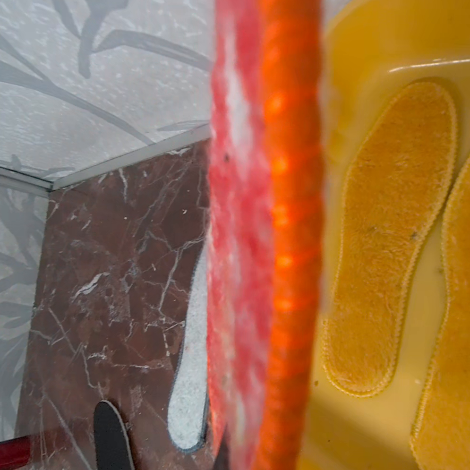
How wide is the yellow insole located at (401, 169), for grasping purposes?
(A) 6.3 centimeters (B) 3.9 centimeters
(A) 6.3 centimeters
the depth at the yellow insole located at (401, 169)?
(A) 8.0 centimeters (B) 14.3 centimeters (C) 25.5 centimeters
(C) 25.5 centimeters
